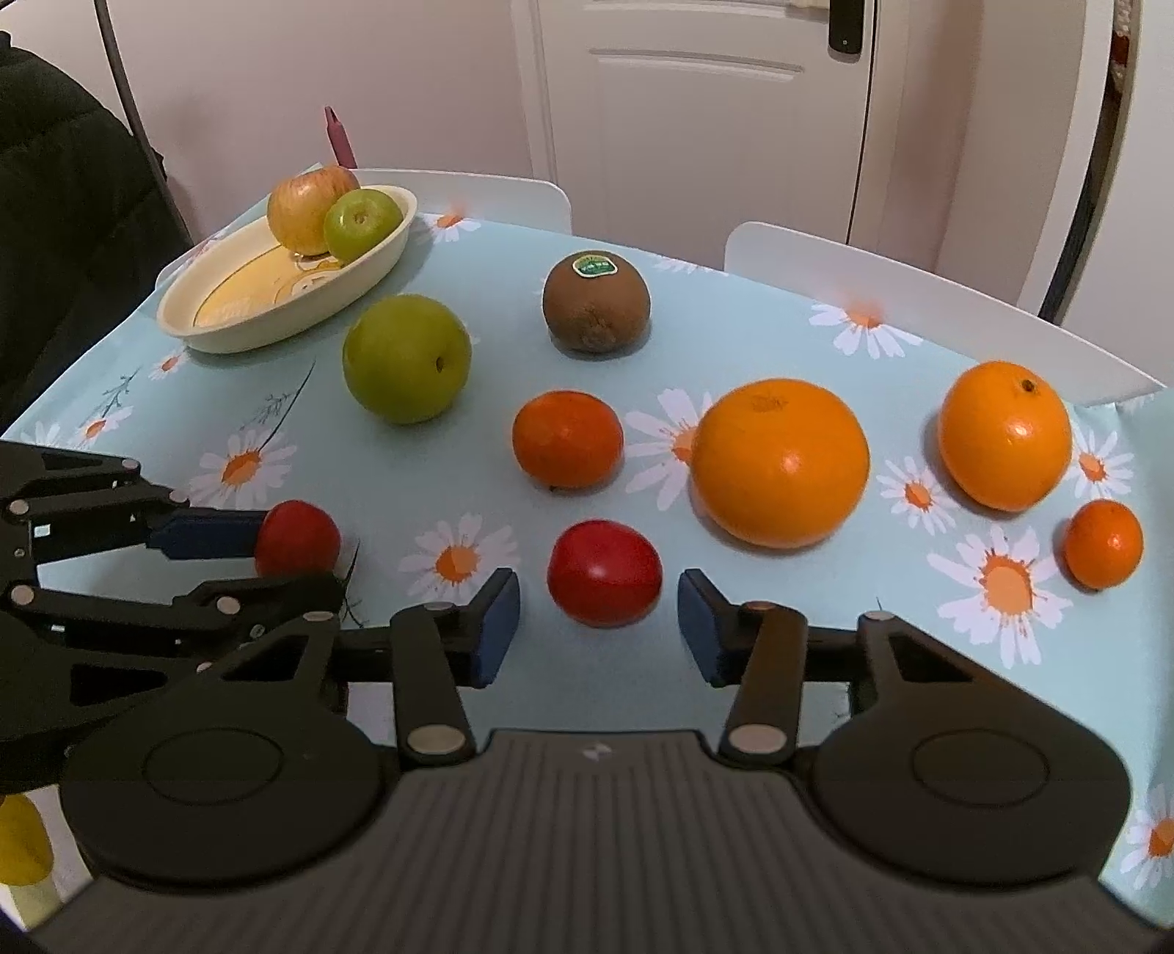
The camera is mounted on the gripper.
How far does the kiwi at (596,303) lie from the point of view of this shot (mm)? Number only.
231

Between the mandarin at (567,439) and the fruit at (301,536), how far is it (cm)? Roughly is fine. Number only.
10

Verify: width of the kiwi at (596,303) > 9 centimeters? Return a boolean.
False

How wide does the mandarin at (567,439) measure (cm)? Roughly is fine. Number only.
4

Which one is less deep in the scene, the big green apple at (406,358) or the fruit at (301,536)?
fruit

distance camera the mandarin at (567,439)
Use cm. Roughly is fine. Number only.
18

